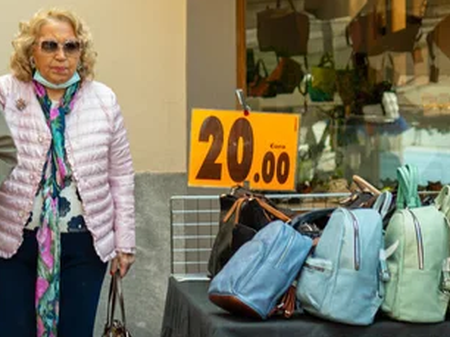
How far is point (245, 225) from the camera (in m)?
3.996
